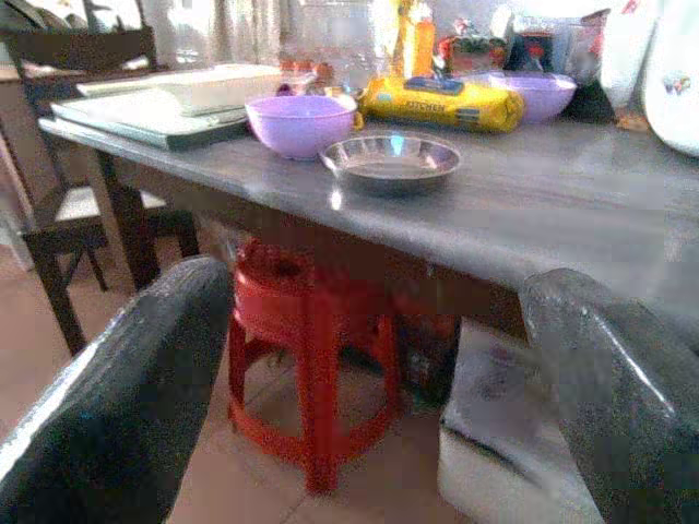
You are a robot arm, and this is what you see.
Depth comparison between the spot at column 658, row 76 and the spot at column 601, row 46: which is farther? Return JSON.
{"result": "spot at column 601, row 46"}
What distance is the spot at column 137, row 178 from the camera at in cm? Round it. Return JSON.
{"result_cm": 64}
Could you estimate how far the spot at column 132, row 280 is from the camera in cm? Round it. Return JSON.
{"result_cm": 86}
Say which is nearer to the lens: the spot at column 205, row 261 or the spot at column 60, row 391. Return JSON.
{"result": "spot at column 60, row 391"}
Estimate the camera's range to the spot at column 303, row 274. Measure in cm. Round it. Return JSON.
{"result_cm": 77}
